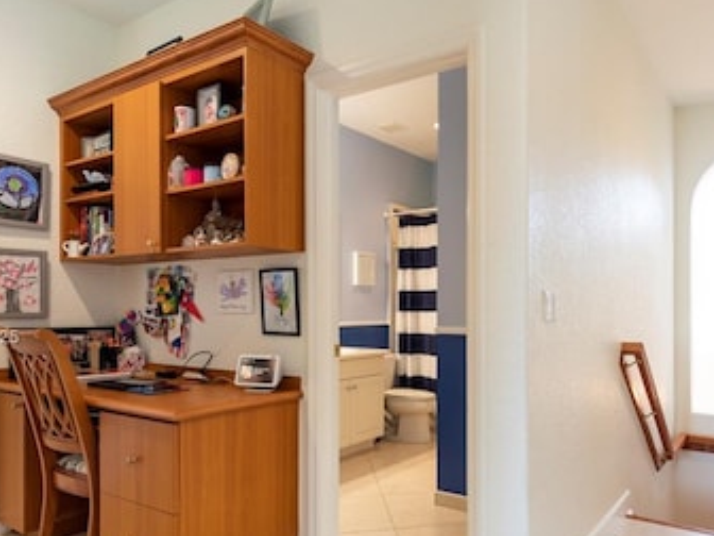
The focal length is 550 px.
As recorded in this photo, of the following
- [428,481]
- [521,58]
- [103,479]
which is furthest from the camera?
[428,481]

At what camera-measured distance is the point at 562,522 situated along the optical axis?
1936mm

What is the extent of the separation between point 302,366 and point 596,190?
150 cm

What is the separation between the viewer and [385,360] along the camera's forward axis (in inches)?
181

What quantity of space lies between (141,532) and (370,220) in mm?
3675

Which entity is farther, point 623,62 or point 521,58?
point 623,62

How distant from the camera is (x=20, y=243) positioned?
2.99 m

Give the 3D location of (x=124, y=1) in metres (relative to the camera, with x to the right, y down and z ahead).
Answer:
(-1.15, -1.32, 3.20)

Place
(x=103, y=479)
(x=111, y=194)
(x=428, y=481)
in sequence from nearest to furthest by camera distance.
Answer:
1. (x=103, y=479)
2. (x=111, y=194)
3. (x=428, y=481)

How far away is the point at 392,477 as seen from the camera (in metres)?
3.54

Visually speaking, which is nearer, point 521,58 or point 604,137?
point 521,58

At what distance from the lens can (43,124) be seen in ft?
10.3

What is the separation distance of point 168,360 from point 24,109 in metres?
1.41

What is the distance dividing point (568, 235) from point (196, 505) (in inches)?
66.9

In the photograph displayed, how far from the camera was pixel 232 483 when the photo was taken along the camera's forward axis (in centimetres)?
208

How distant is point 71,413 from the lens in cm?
217

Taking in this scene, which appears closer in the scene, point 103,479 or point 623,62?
point 103,479

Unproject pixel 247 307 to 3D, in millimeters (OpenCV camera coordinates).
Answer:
(-485, 199, 2631)

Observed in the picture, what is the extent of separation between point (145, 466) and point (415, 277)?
133 inches

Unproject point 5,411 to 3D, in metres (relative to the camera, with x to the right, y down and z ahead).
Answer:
(-1.64, 0.70, 2.79)

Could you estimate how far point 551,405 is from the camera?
75.3 inches

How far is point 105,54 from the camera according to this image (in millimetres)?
3413

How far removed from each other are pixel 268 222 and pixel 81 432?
1.07 metres
